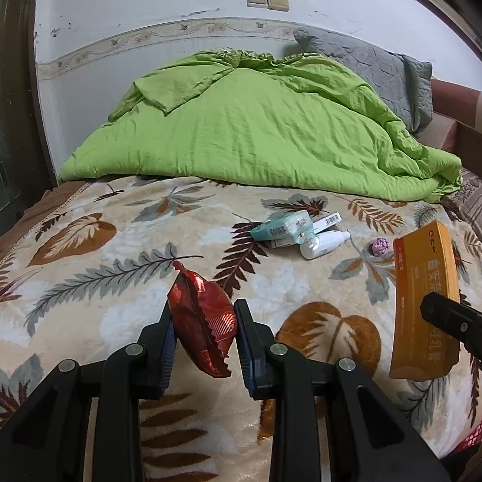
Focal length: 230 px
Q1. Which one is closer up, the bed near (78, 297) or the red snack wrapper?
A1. The red snack wrapper

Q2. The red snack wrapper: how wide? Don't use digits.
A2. Three centimetres

